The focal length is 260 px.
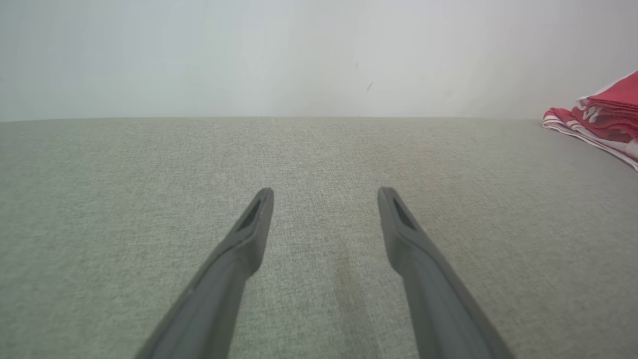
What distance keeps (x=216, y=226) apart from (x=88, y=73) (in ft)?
1.396

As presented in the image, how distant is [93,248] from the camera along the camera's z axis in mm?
132

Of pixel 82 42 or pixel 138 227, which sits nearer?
pixel 138 227

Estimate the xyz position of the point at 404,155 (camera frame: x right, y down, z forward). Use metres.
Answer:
(0.085, -0.023, 0.253)

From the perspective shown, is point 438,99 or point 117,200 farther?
point 438,99

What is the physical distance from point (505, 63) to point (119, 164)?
2.342 feet

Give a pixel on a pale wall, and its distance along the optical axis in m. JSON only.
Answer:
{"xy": [301, 47], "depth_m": 0.449}

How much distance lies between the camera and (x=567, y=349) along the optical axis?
0.114 m

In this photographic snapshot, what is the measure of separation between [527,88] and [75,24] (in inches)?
34.91

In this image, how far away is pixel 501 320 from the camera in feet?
0.405

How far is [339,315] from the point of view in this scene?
0.117 m

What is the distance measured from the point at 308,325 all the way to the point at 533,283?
0.441 ft

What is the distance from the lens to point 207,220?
155 millimetres

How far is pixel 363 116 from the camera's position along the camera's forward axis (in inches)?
21.46

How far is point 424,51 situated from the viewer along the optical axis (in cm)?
50.2

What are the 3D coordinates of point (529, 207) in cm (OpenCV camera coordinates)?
(17.2, 2.3, 20.1)

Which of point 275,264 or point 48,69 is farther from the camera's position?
point 48,69

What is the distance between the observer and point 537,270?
15.0 cm

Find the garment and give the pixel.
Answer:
(624,104)
